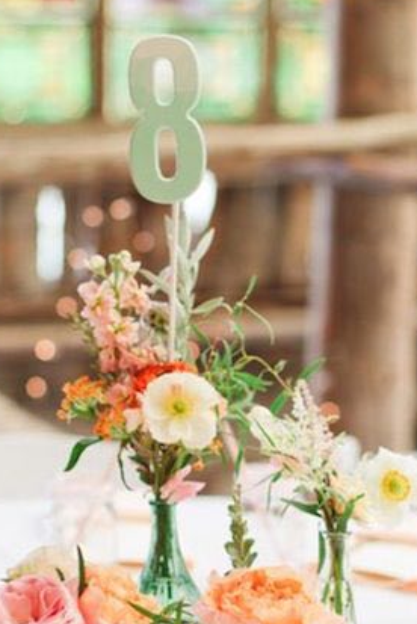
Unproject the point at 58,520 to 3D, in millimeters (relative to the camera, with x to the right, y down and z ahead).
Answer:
(-170, 236, 2145)

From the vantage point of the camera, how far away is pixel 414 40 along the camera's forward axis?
4121 mm

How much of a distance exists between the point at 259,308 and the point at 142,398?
538 cm

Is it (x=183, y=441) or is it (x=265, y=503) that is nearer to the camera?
(x=183, y=441)

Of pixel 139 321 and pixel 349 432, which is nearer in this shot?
pixel 139 321

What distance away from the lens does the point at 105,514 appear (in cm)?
210

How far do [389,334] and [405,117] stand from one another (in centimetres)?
48

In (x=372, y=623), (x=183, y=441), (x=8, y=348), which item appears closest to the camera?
(x=183, y=441)

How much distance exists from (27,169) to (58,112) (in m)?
2.58

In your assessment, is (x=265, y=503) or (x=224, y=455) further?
(x=265, y=503)

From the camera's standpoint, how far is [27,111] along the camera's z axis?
6.69 metres

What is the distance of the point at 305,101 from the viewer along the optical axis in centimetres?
696

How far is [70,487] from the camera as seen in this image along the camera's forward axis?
2129 mm

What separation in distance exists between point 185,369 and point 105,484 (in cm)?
53

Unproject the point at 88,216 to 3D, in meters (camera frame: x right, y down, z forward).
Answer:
(-0.42, -0.33, 6.68)

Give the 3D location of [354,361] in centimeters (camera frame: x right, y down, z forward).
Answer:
(32, 11, 414)

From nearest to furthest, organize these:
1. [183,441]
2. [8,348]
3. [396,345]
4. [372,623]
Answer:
[183,441] < [372,623] < [396,345] < [8,348]

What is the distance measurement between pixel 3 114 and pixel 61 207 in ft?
1.25

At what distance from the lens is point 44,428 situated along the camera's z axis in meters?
4.97

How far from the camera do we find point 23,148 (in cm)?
425

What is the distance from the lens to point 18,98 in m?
6.67

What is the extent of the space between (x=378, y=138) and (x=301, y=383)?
2.67 m

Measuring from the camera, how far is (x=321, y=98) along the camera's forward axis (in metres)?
6.95
